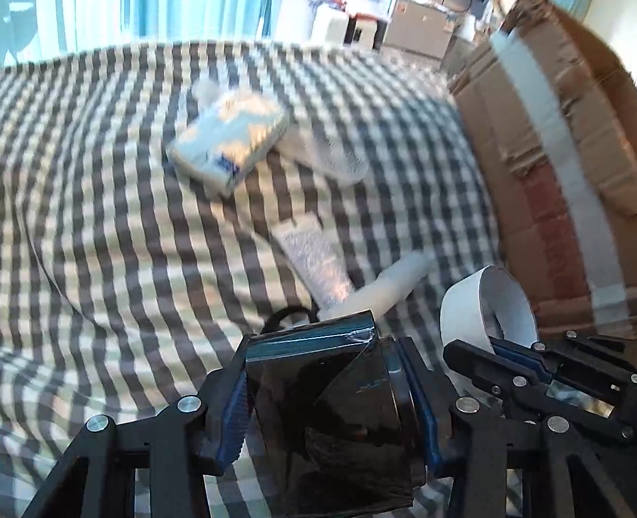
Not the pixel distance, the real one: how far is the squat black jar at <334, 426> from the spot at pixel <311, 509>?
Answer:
3.3 cm
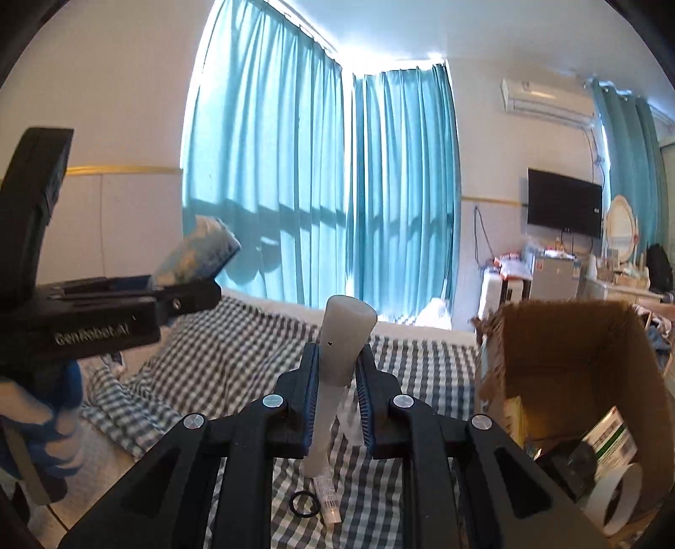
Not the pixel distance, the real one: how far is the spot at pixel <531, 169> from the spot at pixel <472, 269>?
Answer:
96.3 cm
